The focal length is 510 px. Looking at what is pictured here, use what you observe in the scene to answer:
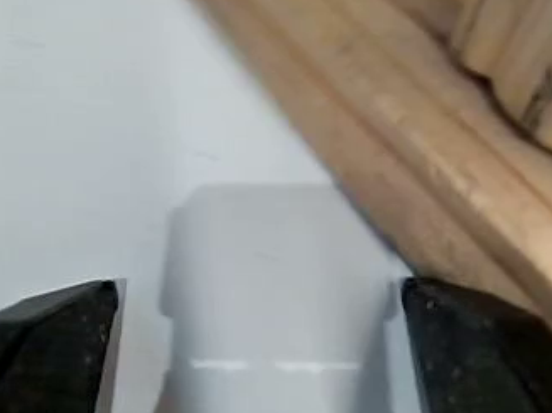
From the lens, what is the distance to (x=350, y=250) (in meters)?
0.109

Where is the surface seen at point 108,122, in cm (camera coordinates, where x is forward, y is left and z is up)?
(12.8, 4.1, 2.0)

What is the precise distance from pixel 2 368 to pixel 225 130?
0.076 m

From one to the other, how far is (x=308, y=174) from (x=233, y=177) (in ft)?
0.056

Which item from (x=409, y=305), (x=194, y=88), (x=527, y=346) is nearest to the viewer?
(x=527, y=346)

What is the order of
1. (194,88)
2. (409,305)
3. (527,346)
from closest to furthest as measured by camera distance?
(527,346) < (409,305) < (194,88)

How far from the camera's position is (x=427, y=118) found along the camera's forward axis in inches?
3.65

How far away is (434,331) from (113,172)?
0.262 feet

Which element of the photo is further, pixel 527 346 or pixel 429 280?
pixel 429 280

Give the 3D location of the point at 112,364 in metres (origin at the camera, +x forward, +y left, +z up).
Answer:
(0.090, 0.030, -0.029)

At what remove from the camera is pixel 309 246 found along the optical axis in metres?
0.110

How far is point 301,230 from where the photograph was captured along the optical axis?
112 millimetres

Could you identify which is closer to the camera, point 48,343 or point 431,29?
point 48,343

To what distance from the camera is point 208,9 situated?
14.7 cm

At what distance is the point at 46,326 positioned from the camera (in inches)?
2.94

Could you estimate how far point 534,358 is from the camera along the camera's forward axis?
0.062 meters

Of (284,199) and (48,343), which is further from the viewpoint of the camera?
(284,199)

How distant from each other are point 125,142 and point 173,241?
0.098 feet

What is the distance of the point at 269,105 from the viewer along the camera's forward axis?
13.0cm

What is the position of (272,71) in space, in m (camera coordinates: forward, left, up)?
(0.127, 0.001, 0.032)

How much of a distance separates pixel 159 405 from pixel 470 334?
59 millimetres

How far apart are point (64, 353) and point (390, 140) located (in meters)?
0.067

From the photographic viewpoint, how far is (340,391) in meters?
0.094
